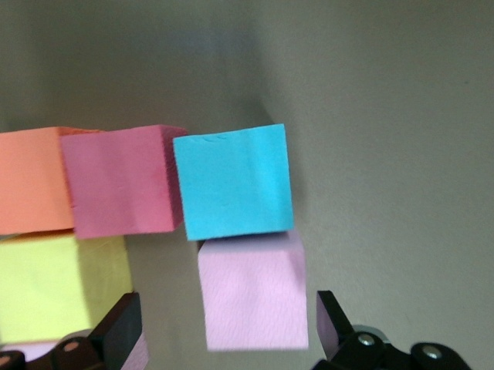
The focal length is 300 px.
(1) Holding the pale pink block at pixel x=252, y=275 in place, does the gripper have to shift left to align with it horizontally? (yes/no)
Solution: No.
(2) In the wrist camera's frame, what's the left/right, up/down and forward/back translation from the blue block at pixel x=234, y=176 to the pale pink block at pixel x=252, y=275?
Solution: 10 millimeters to the right; 53 millimeters down; 1 millimeter back.
